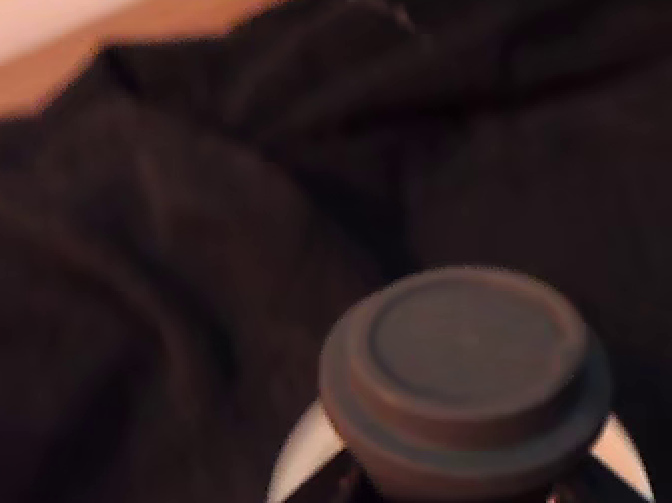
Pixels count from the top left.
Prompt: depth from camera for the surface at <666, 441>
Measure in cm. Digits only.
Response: 27.5

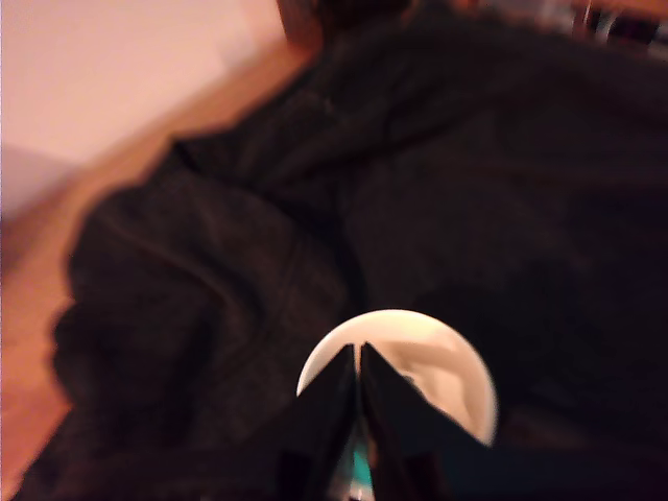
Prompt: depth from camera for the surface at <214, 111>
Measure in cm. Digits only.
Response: 49.2

